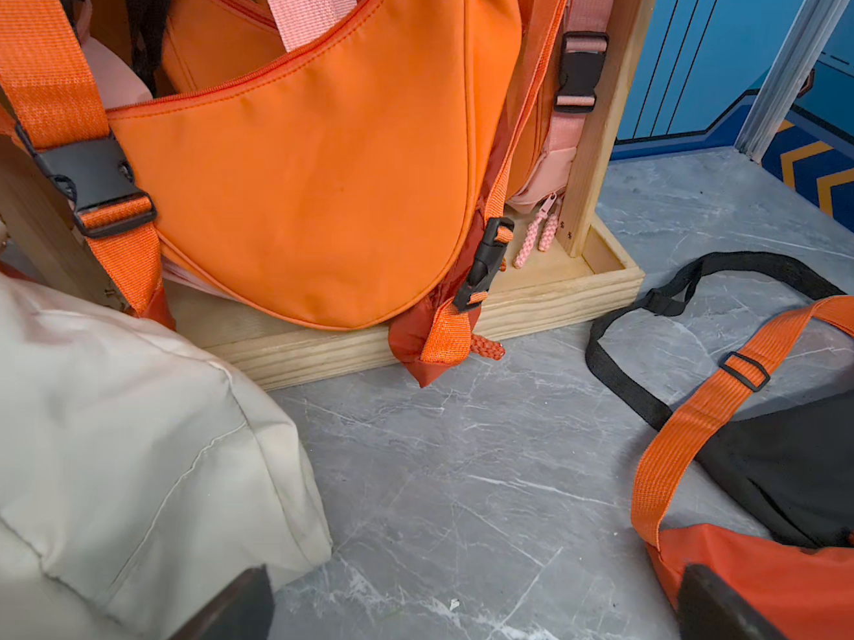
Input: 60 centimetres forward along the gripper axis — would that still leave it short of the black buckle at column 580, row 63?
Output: nope
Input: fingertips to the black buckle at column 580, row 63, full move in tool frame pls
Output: right 95 millimetres, up 123 millimetres and forward 410 millimetres
